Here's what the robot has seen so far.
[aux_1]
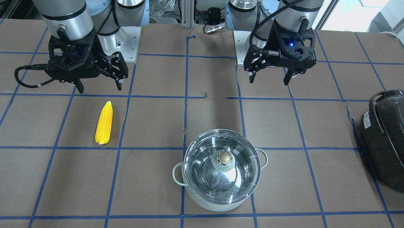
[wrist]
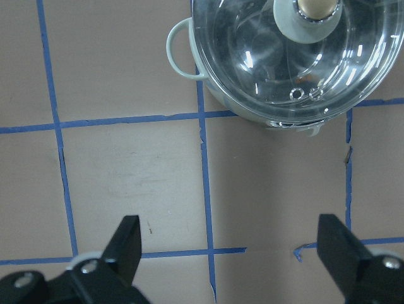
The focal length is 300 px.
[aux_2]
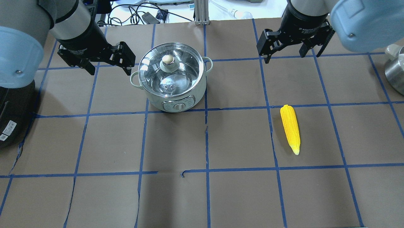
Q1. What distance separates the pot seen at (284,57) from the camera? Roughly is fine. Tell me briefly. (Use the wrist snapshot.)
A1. Its depth is about 16 inches.

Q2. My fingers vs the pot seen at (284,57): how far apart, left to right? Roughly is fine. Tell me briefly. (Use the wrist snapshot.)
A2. Should be 4 inches right.

